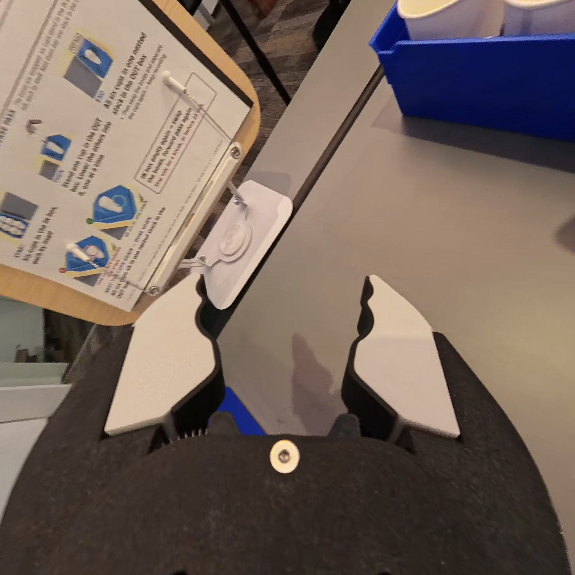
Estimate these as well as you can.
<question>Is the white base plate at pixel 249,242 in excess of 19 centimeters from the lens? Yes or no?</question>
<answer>Yes.</answer>
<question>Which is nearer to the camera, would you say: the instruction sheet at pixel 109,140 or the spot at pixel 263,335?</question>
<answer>The instruction sheet at pixel 109,140.</answer>
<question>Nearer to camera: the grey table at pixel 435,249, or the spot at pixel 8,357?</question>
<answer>The grey table at pixel 435,249.</answer>
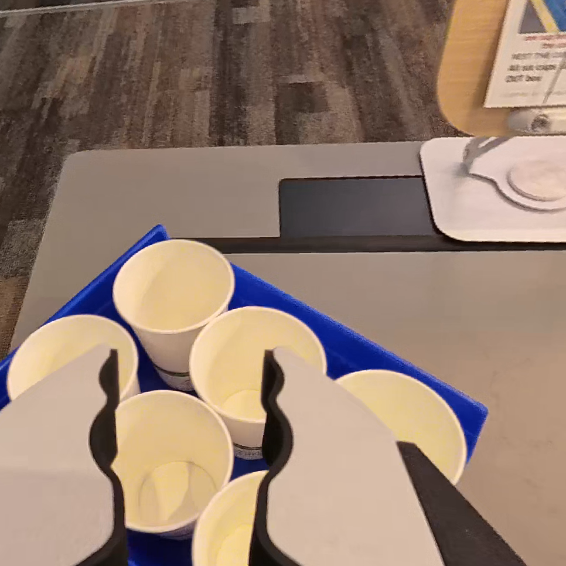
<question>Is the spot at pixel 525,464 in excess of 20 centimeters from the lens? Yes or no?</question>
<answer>Yes.</answer>
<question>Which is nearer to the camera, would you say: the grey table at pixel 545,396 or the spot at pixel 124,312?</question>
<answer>The spot at pixel 124,312.</answer>
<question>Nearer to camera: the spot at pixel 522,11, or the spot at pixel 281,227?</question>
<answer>The spot at pixel 522,11.</answer>
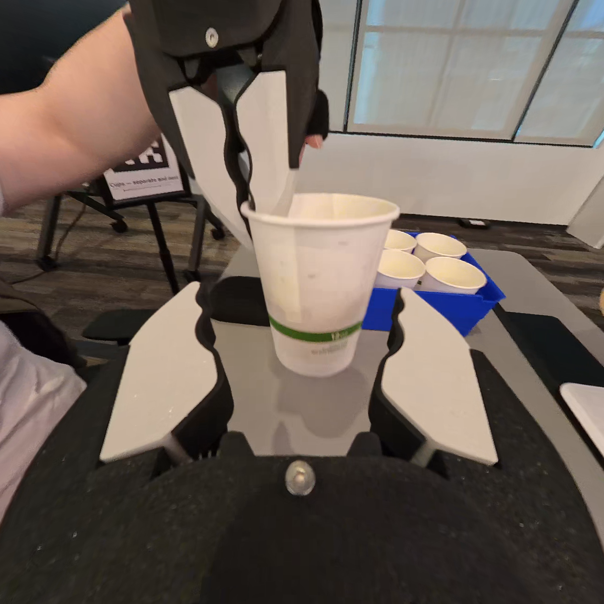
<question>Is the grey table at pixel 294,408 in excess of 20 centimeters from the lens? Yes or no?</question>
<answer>Yes.</answer>
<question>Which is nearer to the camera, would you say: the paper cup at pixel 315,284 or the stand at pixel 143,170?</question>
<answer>The paper cup.</answer>
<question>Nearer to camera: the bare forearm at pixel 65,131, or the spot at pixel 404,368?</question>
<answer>The spot at pixel 404,368.</answer>
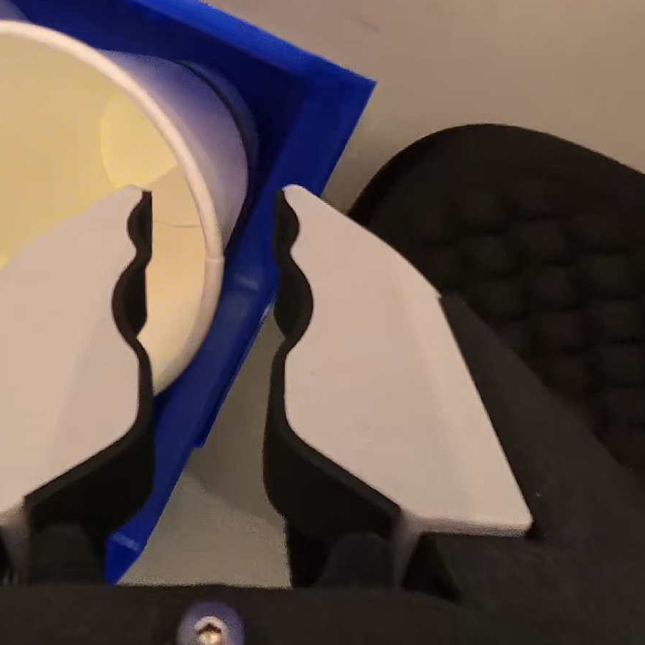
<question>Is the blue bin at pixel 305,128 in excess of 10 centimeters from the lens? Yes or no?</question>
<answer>Yes.</answer>
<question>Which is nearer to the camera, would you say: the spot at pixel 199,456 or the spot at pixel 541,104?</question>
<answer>The spot at pixel 541,104.</answer>
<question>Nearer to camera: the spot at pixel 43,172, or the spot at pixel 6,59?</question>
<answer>The spot at pixel 6,59.</answer>
